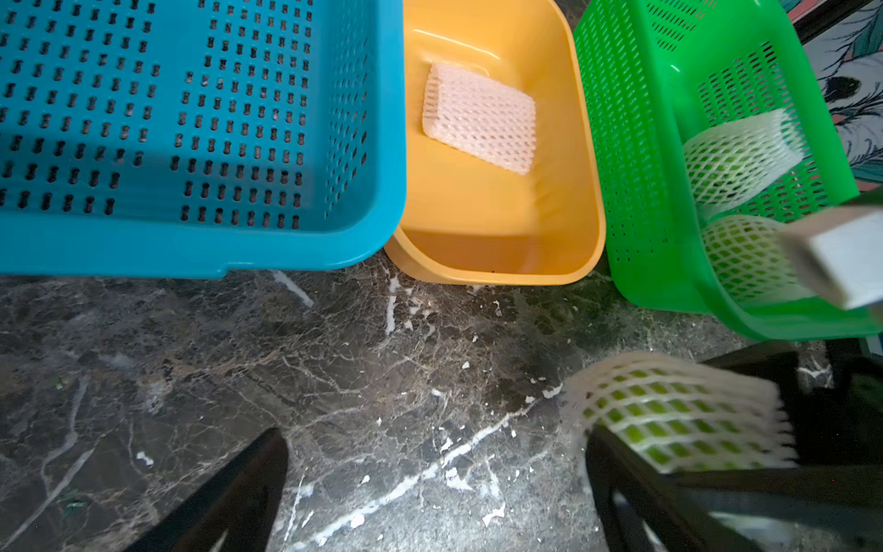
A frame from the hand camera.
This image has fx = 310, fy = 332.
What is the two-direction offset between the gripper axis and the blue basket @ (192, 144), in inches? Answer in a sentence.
Move the gripper 6.2 inches to the left and 2.5 inches up.
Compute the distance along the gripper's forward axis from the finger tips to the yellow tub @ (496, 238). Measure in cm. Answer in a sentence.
In the gripper's forward direction, the gap from the tips to the yellow tub @ (496, 238) measures 18.1 centimeters.
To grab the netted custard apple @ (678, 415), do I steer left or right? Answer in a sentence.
With respect to the fingers, the netted custard apple @ (678, 415) is located on the right.
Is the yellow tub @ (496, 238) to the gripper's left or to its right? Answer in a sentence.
Compared with the jaws, the yellow tub @ (496, 238) is off to the right.
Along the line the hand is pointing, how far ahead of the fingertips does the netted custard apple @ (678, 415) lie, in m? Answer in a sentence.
The netted custard apple @ (678, 415) lies ahead of the gripper tips, along the gripper axis, by 0.034 meters.
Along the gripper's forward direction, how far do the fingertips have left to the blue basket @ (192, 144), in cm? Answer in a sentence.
The axial distance from the jaws to the blue basket @ (192, 144) is 15.2 centimeters.
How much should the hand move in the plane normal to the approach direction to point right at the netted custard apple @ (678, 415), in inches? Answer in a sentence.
It's 4.4 inches to the right and 1.2 inches down in the gripper's frame.
